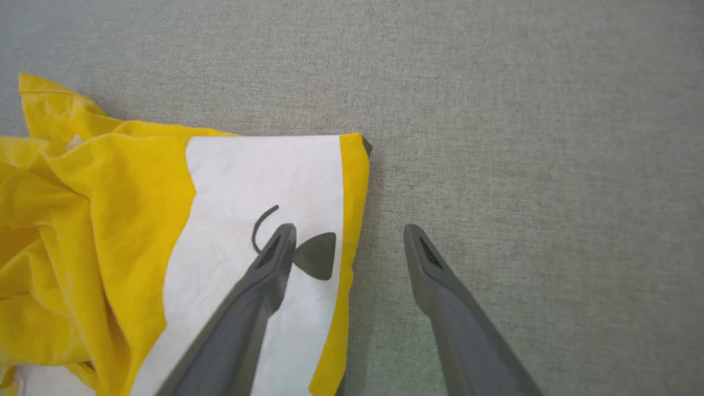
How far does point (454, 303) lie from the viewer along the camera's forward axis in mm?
73

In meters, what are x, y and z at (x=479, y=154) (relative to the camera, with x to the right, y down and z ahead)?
(0.066, -0.022, 0.136)

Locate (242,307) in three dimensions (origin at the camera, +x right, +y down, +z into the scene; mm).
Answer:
(-27, 28, 68)

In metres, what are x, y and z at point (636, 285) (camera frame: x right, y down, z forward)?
(0.128, 0.040, 0.115)

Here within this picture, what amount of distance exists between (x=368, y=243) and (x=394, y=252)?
13 millimetres

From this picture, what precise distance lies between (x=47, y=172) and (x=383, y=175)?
0.162 metres

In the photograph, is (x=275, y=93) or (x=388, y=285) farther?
(x=275, y=93)

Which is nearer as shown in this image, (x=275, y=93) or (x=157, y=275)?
(x=157, y=275)

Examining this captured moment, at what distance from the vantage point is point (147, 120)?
6.64 inches

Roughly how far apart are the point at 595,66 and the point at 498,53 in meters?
0.052

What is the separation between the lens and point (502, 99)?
0.142 metres

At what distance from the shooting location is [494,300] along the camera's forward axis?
123 millimetres

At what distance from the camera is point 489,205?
0.130m

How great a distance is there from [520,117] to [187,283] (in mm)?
179

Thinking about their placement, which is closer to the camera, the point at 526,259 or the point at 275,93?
the point at 526,259

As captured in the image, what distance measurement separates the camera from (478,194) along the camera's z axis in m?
0.132

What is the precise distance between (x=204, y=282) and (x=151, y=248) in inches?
1.22

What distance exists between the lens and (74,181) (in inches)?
4.74

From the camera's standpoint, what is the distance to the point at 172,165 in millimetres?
124

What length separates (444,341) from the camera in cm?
6.9

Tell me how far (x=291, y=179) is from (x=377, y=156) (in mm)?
49
